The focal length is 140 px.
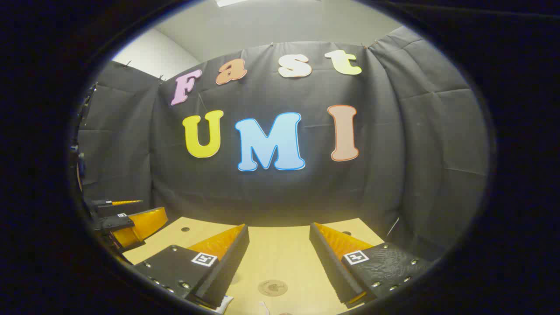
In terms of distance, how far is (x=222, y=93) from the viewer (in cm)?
65.2

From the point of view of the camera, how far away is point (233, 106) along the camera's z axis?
65.1 cm

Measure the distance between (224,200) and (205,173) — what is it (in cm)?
20.2

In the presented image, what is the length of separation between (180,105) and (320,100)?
0.870m

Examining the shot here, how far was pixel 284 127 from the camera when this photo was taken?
605 millimetres

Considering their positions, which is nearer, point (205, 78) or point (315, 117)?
point (315, 117)

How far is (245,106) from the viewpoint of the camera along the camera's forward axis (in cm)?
63.8

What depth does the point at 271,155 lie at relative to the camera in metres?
0.647

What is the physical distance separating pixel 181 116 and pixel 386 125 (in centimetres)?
118.1

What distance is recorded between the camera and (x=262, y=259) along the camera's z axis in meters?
0.437

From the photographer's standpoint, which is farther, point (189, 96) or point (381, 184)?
point (189, 96)

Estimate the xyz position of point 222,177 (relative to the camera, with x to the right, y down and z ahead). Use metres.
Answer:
(-0.285, 0.036, 0.729)

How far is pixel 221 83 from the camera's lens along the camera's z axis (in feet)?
2.109

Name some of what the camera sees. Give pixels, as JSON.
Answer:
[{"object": "coaster", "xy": [272, 287]}]

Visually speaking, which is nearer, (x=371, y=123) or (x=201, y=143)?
(x=371, y=123)

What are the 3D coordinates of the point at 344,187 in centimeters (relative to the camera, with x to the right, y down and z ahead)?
(32.1, 8.8, 61.9)

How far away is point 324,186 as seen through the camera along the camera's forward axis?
627mm

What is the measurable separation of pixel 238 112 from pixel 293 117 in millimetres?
279
